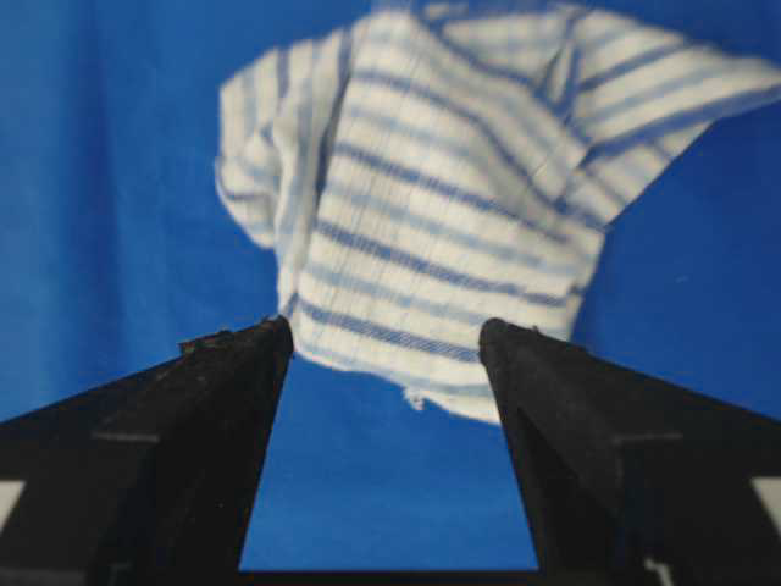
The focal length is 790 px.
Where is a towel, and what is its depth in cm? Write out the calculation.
Location: (452, 183)
Edge pixels: (334, 30), (597, 261)
Size in the image = sqrt((597 - 334)^2 + (261 - 30)^2) = 350 px
True size ≈ 13.5 cm
Distance = focal length * true size / size in the image = 790 * 13.5 / 350 = 30.5 cm
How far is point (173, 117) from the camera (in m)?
0.317
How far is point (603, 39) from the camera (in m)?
0.317
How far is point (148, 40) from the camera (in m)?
0.322
